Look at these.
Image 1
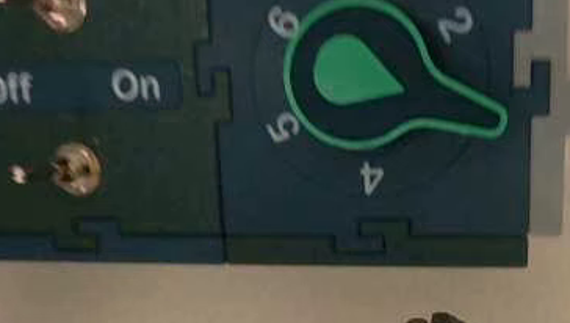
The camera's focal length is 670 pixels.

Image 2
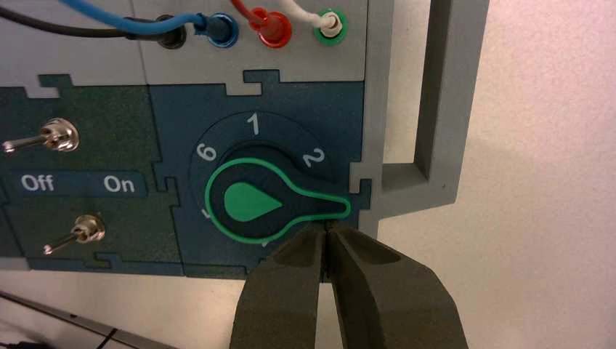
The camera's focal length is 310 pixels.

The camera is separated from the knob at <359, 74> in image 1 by 18.6 cm.
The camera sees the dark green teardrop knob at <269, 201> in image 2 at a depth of 13.5 cm.
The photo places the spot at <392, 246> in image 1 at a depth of 21.0 cm.
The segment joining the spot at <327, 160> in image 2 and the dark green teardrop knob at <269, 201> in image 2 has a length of 3.5 cm.
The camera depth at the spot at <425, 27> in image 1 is 20.0 cm.
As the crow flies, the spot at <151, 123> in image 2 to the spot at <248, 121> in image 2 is 4.8 cm.
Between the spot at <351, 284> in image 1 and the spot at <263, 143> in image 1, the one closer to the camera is the spot at <263, 143> in image 1.
